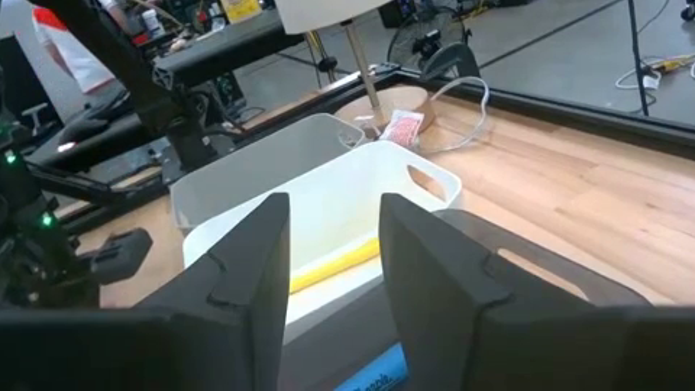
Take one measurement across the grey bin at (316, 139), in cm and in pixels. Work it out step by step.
Real size ~ 20.5 cm
Opposite edges: (173, 210), (346, 124)
Apparent size = sqrt((346 - 173)**2 + (210 - 124)**2) = 193 px
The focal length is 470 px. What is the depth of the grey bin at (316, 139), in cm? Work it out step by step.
Depth = focal length * real size / apparent size = 470 * 20.5 / 193 = 49.9 cm
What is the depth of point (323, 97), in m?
0.831
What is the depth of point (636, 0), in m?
3.151
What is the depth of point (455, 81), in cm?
65.0
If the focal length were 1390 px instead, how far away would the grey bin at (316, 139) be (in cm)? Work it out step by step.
Depth = focal length * real size / apparent size = 1390 * 20.5 / 193 = 147.6 cm
